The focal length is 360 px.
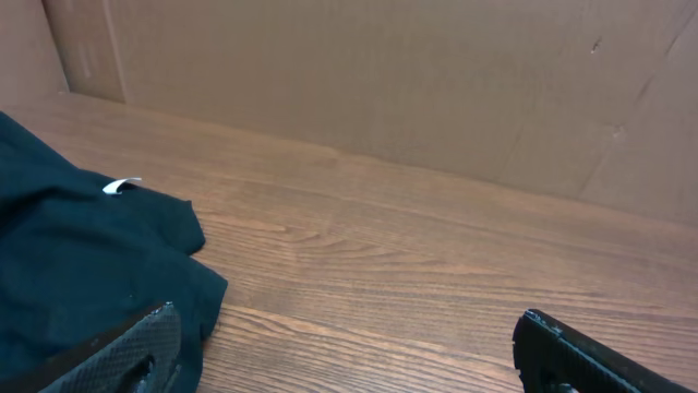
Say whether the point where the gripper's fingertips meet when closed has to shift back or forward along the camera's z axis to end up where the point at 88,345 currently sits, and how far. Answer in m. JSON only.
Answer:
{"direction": "back", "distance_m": 0.028}

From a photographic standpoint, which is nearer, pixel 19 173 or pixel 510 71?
pixel 19 173

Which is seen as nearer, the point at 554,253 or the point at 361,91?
the point at 554,253

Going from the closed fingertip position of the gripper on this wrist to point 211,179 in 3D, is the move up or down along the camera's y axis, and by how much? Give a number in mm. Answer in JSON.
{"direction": "up", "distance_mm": 57}

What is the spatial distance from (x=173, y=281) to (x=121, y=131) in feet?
1.268

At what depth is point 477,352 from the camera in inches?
11.90

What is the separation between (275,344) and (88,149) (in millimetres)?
393

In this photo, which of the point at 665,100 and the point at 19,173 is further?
the point at 665,100

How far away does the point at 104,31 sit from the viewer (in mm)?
551

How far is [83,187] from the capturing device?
28.4 centimetres

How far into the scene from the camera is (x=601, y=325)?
35.7cm

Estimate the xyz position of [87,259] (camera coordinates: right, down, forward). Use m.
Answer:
(-0.189, 0.045, 0.253)

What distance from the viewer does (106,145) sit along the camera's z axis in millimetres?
486

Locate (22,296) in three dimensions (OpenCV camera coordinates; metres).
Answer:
(-0.221, 0.067, 0.236)

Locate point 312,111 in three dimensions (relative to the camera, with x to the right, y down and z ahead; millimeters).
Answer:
(-63, -141, 586)

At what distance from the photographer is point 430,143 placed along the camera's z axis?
0.595 metres

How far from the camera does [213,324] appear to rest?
0.251 meters

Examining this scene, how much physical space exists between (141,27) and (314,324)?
0.530 metres

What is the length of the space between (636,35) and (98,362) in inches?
25.74

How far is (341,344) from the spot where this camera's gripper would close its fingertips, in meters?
0.207

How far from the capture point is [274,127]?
0.608 meters

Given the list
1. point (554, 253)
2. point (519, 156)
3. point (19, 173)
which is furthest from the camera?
point (519, 156)

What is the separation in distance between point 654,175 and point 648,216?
0.077 m

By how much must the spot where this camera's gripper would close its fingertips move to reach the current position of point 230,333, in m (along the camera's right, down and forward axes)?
(-0.092, 0.072, 0.178)

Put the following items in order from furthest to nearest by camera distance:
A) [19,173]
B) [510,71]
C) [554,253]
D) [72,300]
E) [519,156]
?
[519,156] → [510,71] → [554,253] → [19,173] → [72,300]

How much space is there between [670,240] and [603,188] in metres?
0.120

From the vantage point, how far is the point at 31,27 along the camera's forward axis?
0.541 meters
